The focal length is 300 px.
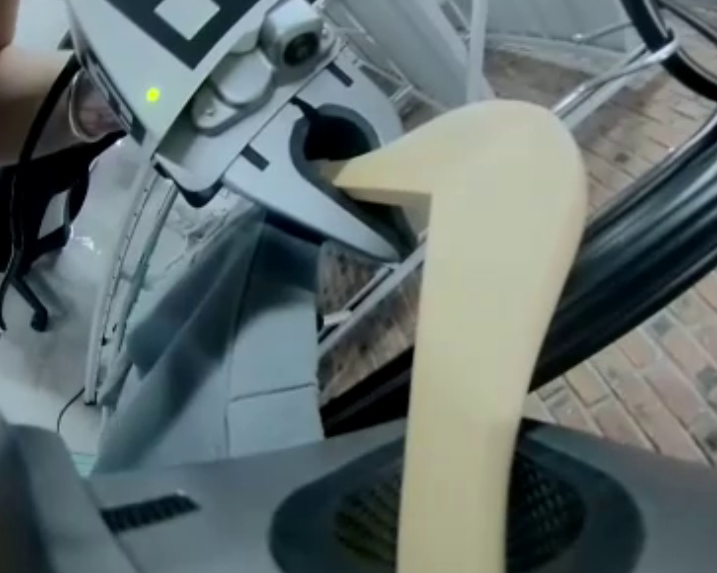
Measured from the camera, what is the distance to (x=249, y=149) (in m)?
0.131

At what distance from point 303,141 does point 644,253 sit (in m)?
0.155

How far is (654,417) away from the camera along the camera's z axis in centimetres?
30.7

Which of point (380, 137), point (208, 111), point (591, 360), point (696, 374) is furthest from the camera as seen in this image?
point (591, 360)

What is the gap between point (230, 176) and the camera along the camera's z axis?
5.15 inches

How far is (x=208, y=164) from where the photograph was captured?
0.125m

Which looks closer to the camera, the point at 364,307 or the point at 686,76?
the point at 686,76

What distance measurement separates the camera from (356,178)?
0.449ft

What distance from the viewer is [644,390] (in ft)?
1.098

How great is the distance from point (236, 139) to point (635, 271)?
0.556 ft

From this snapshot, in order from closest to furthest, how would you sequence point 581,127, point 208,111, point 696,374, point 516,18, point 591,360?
point 208,111, point 696,374, point 591,360, point 581,127, point 516,18

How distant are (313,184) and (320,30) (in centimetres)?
6.9

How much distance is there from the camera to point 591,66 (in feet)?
1.859

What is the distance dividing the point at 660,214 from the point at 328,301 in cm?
115.1

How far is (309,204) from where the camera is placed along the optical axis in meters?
0.142

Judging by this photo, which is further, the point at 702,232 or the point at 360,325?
the point at 360,325

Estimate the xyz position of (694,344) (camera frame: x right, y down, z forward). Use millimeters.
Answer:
(529, 117, 284)

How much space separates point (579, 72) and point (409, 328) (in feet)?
3.234

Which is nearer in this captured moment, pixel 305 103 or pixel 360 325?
pixel 305 103

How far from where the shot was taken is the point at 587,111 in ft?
1.608

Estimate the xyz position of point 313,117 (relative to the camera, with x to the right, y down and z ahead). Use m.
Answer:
(-0.027, -0.083, 0.143)

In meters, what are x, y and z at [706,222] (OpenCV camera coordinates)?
(0.114, -0.020, 0.054)

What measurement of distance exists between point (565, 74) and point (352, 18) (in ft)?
2.832
